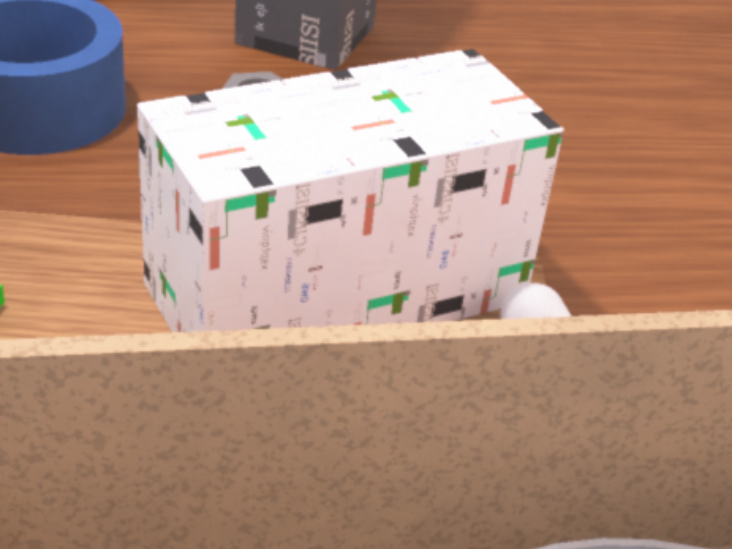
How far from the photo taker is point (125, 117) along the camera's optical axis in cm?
71.3

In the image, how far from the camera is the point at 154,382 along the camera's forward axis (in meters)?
0.381

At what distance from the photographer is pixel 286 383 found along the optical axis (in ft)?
1.284

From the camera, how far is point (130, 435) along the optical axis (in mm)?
394

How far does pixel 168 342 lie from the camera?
0.377 meters

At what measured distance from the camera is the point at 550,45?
32.84 inches

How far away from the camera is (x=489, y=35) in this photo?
0.837 m

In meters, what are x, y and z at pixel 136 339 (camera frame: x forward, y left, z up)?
(0.377, 0.071, -0.020)

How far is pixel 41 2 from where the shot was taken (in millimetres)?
715

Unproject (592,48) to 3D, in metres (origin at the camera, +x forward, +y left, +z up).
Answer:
(0.836, -0.152, 0.152)

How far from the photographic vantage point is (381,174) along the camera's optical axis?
1.680 feet
